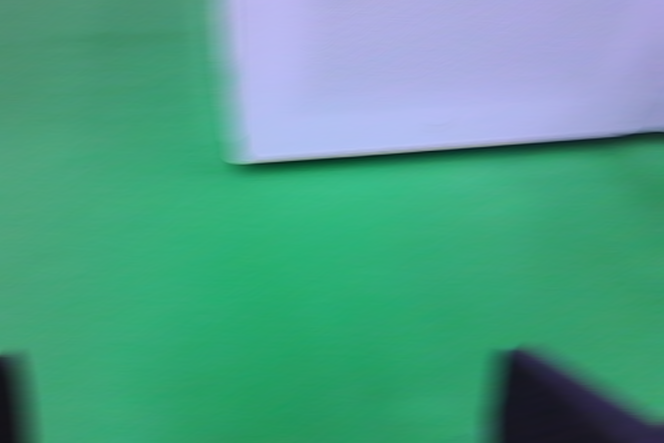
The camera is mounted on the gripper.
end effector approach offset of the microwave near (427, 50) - 39.3 cm
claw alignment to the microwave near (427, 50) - Right 13.3 cm / up 3.6 cm
